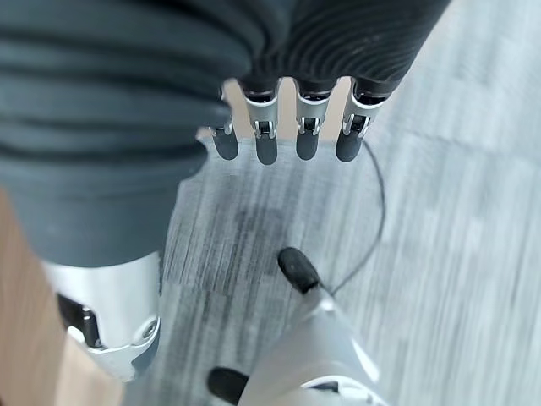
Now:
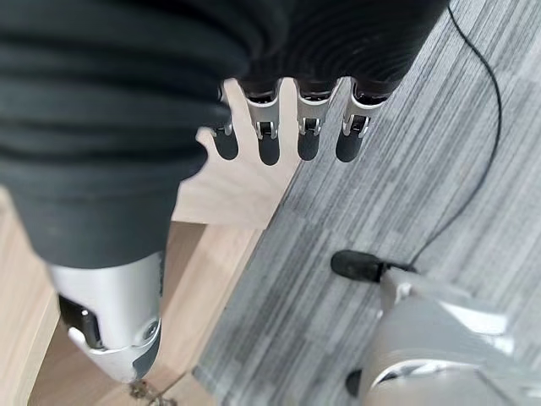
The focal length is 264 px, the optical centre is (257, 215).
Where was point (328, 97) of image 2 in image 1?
on the gripper
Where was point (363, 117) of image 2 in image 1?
on the gripper
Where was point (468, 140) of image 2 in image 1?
[298, 188]
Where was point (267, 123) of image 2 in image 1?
on the gripper
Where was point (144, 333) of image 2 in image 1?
on the gripper
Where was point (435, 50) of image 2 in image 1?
hidden
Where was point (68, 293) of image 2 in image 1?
on the gripper
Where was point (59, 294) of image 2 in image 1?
on the gripper
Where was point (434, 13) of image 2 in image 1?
on the gripper
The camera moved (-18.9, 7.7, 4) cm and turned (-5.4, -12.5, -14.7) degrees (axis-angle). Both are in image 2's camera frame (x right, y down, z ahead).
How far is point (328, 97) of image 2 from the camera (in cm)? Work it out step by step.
Match in image 1: it moves with the camera, so can't triangulate
Depth by eye ≈ 13.9 cm
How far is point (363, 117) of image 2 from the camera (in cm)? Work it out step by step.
Match in image 1: it moves with the camera, so can't triangulate
Depth by eye ≈ 13.7 cm
